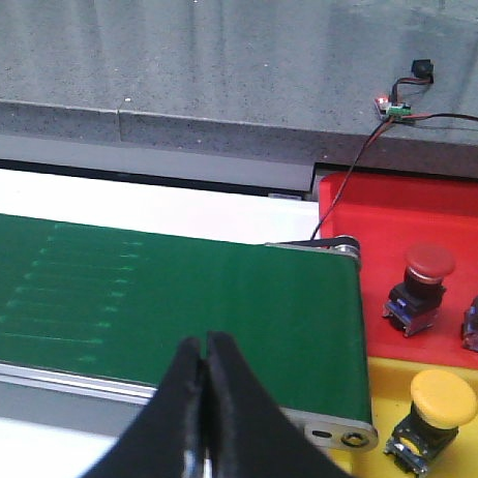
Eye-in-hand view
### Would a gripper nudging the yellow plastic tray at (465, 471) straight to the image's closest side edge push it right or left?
right

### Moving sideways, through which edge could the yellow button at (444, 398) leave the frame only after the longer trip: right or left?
left

